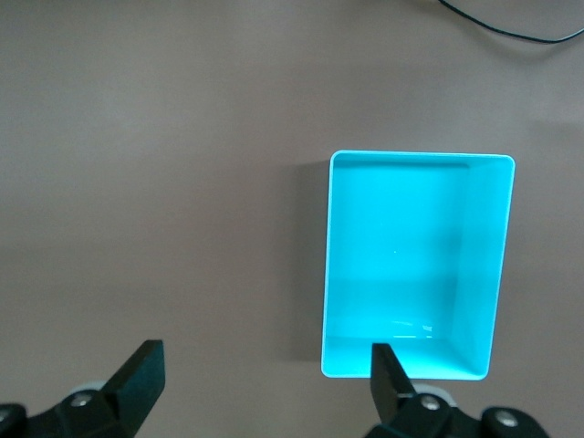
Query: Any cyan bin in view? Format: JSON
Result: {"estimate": true}
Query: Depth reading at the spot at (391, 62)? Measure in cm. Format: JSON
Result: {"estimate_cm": 53.1}
